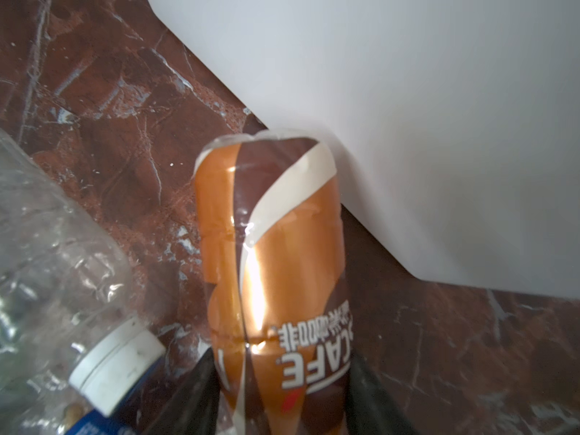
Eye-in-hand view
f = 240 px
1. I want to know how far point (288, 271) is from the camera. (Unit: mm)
about 73 millimeters
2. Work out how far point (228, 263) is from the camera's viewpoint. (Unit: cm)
about 7.4 centimeters
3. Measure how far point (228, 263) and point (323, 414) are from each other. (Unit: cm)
about 5.1 centimeters
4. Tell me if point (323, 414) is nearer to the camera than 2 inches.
no
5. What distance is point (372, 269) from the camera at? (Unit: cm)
about 15.8 centimeters
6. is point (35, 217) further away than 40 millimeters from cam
yes
